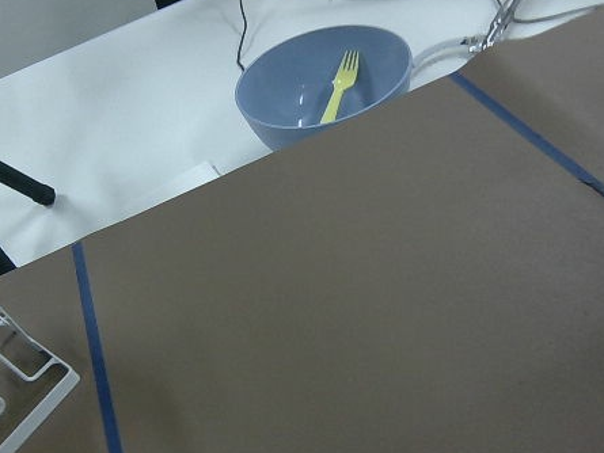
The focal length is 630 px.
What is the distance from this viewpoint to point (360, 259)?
1.593 ft

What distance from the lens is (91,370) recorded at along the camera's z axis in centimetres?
47.0

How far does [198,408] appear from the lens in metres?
0.42

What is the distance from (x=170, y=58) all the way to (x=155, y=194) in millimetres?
328

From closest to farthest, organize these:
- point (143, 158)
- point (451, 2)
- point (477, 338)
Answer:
point (477, 338)
point (143, 158)
point (451, 2)

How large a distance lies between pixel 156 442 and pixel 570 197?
0.35 meters

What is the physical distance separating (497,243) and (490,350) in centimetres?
9.3

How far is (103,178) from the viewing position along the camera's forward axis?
2.714 ft

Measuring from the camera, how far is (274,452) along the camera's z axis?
15.34 inches

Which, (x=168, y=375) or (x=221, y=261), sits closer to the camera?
(x=168, y=375)

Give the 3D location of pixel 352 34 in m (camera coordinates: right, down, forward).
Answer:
(0.058, -0.223, 0.755)

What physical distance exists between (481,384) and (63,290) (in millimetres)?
353

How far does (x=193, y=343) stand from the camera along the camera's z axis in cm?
46.5

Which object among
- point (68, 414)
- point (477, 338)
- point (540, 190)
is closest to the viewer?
point (477, 338)

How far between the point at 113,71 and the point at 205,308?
0.67m

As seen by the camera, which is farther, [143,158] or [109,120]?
[109,120]

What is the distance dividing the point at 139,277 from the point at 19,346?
11.1 cm

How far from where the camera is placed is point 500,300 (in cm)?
43.2

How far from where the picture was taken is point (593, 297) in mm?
417

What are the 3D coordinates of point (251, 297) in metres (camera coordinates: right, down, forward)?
(-0.039, 0.055, 0.484)

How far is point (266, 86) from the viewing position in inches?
29.36

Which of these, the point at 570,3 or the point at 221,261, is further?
the point at 570,3

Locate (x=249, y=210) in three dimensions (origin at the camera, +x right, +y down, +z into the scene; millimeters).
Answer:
(-47, -14, 555)
